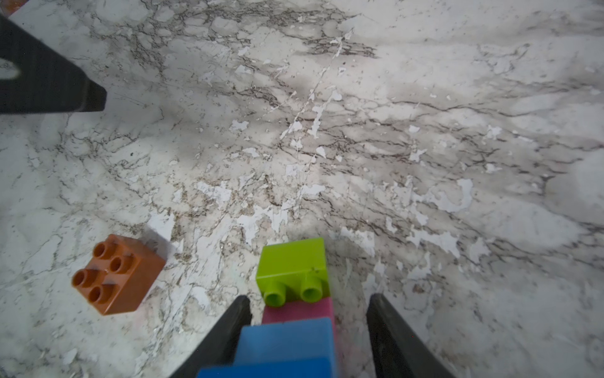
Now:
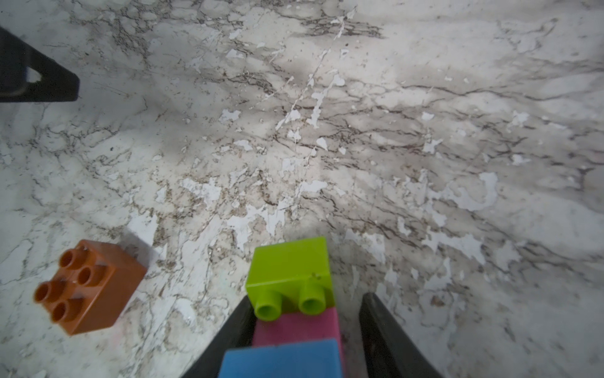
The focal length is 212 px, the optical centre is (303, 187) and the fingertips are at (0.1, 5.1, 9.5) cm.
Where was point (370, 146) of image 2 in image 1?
[363, 155]
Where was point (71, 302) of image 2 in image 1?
[104, 287]
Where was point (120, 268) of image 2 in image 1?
[144, 259]
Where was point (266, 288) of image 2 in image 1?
[273, 279]
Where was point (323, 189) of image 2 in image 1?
[322, 192]
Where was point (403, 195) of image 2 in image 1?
[391, 197]
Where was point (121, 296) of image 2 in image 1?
[144, 284]
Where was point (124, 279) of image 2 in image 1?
[146, 269]
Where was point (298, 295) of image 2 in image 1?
[300, 286]
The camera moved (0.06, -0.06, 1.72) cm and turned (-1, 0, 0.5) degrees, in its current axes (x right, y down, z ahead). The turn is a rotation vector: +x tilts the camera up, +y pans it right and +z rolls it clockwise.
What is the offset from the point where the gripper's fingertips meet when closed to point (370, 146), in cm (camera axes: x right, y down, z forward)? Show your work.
In image 1: (363, 155)
Lens distortion: small
Corrected for the turn = (363, 155) rotated by (1, 0, -0.5) degrees = (363, 151)
Disparity in x = 363 − 370 = -7 px, too small to triangulate
Estimated depth ≈ 12.8 cm
Right of the camera ≈ 4.1 cm
Down from the camera ≈ -2.3 cm
Offset = (right, down, depth) − fingertips = (4.1, -2.3, 12.8) − (0.1, 5.1, 9.5) = (4.0, -7.4, 3.3) cm
Would closing now pinch that exact spot? no
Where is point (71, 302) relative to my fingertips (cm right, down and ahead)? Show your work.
In image 1: (104, 287)
Lens distortion: small
Corrected for the turn = (104, 287) rotated by (1, 0, -0.5) degrees = (106, 284)
Disparity in x = 106 − 71 = 35 px
Pixels from centre = 106 − 303 = -197 px
Depth = (focal length × move right − pixels from centre × move ahead) ÷ disparity = (212 × 0.06 − (-197) × 1.72) ÷ 35 = (12.72 − (-338.84)) ÷ 35 = 351.56 ÷ 35 = 10.0 cm
Right of the camera ≈ -11.0 cm
Down from the camera ≈ 5.0 cm
Offset = (right, down, depth) − fingertips = (-11.0, 5.0, 10.0) − (0.1, 5.1, 9.5) = (-11.1, -0.1, 0.5) cm
Would closing now pinch that exact spot? no
